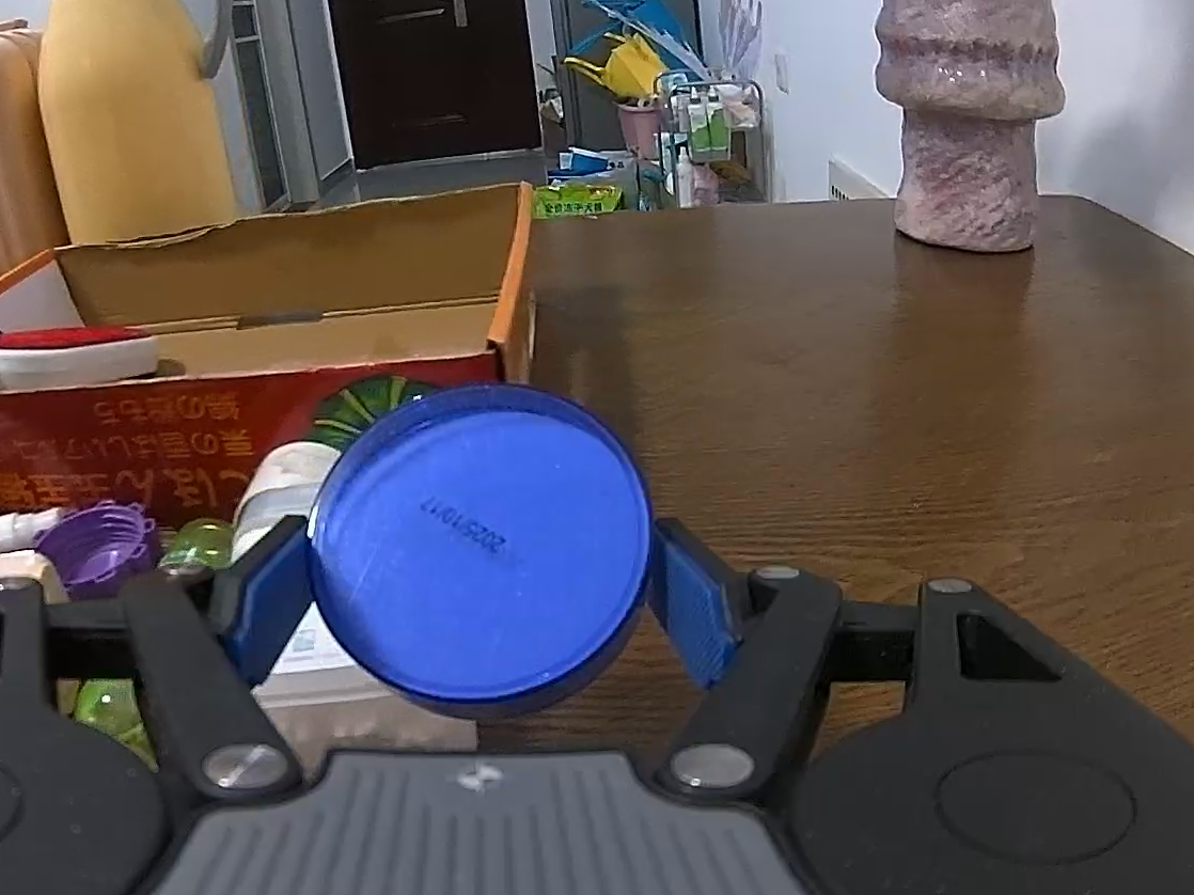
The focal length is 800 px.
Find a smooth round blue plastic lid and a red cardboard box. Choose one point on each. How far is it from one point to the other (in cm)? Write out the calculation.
Smooth round blue plastic lid: at (483, 532), depth ≈ 13.0 cm
Red cardboard box: at (269, 314), depth ≈ 48.5 cm
Offset across the image ≈ 14.2 cm
Depth offset = 48.5 - 13.0 = 35.5 cm
Distance = √(offset across the image² + depth offset²) = √(14.2² + 35.5²) = 38.2 cm
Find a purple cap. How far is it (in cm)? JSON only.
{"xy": [97, 546], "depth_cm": 25.4}
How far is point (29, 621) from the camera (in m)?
0.075
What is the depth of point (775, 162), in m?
1.840
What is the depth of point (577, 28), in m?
2.797
